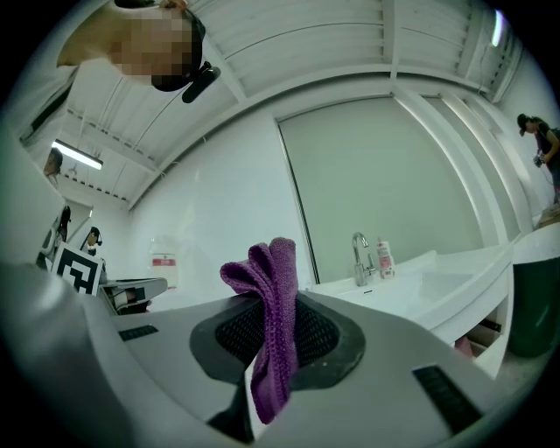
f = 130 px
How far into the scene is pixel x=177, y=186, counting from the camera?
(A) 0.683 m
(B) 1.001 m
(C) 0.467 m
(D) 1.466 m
(D)
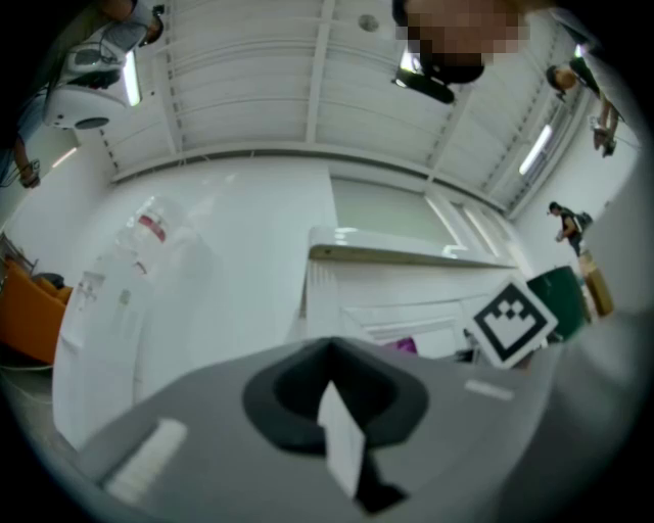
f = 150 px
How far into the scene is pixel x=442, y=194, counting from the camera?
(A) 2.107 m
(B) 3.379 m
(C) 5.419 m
(A)
